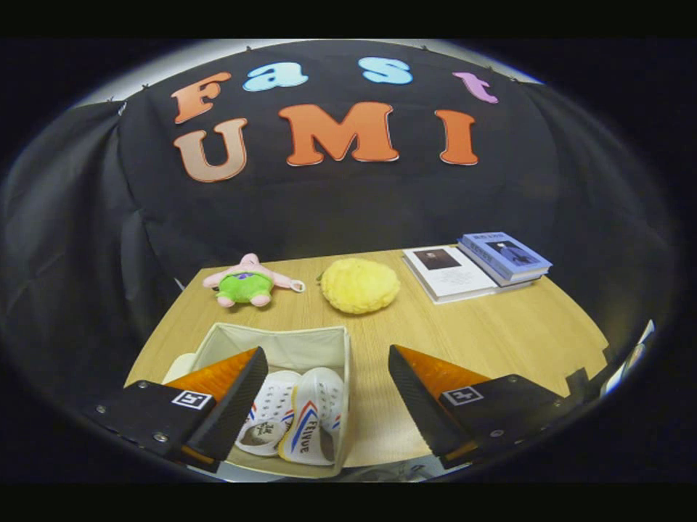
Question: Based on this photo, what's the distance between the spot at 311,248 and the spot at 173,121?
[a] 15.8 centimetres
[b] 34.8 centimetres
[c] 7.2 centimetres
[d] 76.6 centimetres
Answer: [d]

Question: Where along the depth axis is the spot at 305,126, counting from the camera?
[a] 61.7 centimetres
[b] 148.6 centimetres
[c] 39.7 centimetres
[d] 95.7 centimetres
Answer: [a]

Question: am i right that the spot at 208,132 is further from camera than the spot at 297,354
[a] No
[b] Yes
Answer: [b]

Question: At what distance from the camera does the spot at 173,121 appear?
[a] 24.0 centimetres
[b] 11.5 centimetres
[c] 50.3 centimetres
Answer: [c]

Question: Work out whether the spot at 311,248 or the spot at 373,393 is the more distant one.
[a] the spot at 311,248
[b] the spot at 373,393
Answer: [a]

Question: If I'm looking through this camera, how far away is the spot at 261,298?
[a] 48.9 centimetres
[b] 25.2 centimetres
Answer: [a]

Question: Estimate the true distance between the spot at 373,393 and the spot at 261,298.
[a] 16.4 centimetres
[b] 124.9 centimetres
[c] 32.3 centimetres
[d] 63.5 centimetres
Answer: [c]

